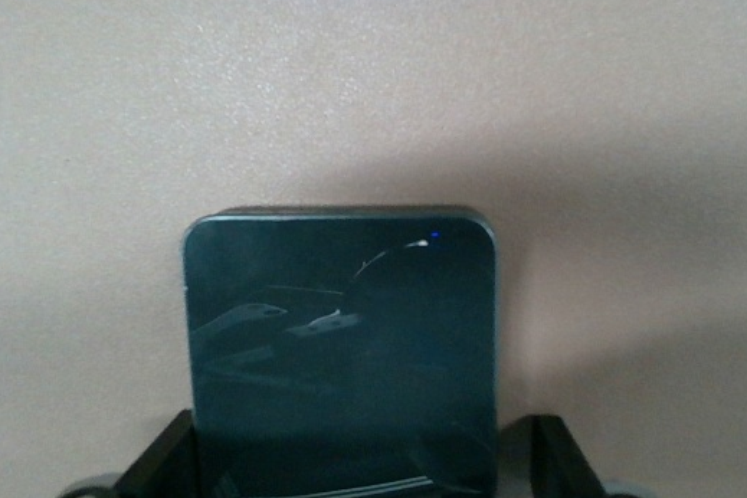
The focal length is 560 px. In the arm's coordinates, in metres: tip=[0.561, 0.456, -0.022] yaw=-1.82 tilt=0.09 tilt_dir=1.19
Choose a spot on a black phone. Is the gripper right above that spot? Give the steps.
Black phone: pixel (344, 367)
Spot straight below the gripper: (375, 428)
Gap right in the picture ~ -0.003 m
Gap up in the picture ~ 0.031 m
Picture right, in the arm's axes = (cos(yaw), sin(yaw)) = (cos(-1.82), sin(-1.82)) = (-0.247, -0.969)
Picture up, in the arm's axes = (-sin(yaw), cos(yaw)) = (0.969, -0.247)
Move = gap right * picture right + gap up * picture up = -0.003 * (-0.247, -0.969) + 0.031 * (0.969, -0.247) = (0.031, -0.005) m
New position = tip + move = (0.561, 0.456) + (0.031, -0.005) = (0.592, 0.451) m
Distance to move = sqrt(0.031**2 + (-0.005)**2) = 0.031 m
Lined up (within 0.02 m)? 0.031 >= 0.02, so no
